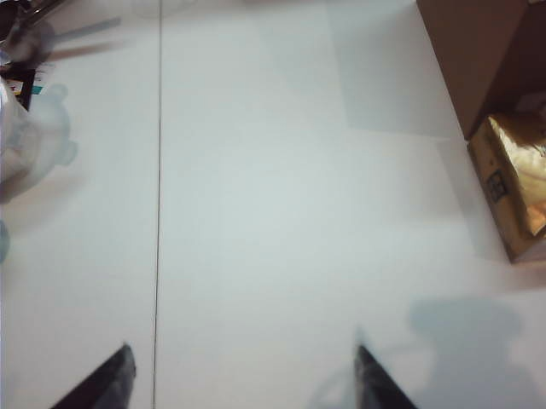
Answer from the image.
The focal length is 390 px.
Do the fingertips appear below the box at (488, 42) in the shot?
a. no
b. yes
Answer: b. yes
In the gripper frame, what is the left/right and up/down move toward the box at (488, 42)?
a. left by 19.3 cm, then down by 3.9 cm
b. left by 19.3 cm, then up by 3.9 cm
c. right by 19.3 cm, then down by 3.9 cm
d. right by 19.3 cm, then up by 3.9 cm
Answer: d. right by 19.3 cm, then up by 3.9 cm
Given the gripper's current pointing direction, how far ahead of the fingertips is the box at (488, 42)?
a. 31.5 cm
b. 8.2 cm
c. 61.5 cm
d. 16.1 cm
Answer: a. 31.5 cm
